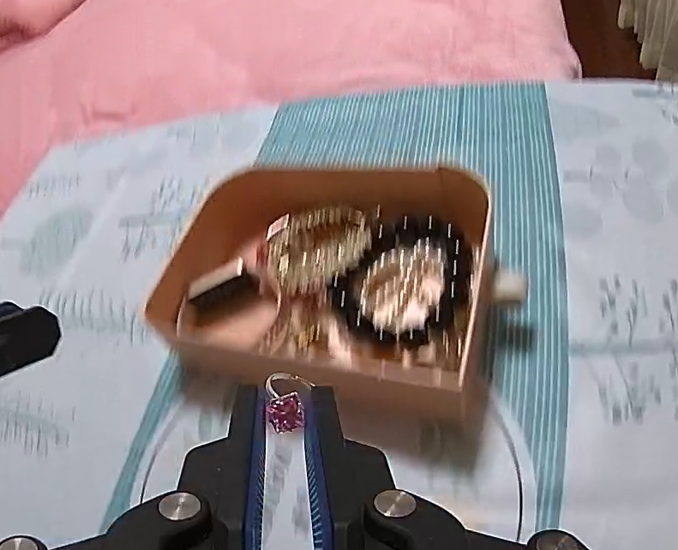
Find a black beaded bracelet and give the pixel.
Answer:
[406, 277]

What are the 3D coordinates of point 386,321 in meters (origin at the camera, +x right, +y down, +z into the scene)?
(0.026, 0.026, 0.289)

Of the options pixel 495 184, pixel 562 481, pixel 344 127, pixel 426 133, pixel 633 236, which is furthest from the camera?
pixel 344 127

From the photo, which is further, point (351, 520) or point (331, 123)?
point (331, 123)

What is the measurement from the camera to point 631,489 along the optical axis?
0.202 meters

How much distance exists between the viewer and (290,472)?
9.84 inches

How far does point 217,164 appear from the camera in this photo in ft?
1.399

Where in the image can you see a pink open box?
[481,236]

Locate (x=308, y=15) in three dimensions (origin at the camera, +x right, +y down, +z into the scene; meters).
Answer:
(-0.046, -0.467, 0.866)

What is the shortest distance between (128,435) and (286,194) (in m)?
0.183

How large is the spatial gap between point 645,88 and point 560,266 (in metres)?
0.208

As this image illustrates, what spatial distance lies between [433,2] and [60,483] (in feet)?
2.752

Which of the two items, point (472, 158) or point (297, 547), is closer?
point (297, 547)

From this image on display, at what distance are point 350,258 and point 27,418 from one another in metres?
0.245

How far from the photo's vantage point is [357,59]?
0.719m

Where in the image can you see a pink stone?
(284, 412)

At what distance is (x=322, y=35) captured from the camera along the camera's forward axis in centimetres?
79.8

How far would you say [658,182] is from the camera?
30.3 centimetres

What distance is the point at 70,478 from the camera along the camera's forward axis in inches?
10.70

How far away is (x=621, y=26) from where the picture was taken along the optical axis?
4.893 ft
